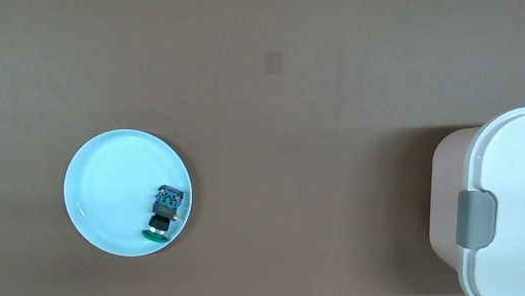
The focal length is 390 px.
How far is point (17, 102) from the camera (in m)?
0.556
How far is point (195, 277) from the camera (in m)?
0.595
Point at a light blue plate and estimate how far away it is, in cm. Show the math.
Pixel: (117, 172)
Opposite edges: (70, 163), (186, 222)
Apparent size = √((186 − 70)² + (222 − 163)²) = 130 px
Actual size ≈ 18.6 cm
Distance = focal length × actual size / apparent size = 390 × 18.6 / 130 = 55.8 cm
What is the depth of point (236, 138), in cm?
56.1
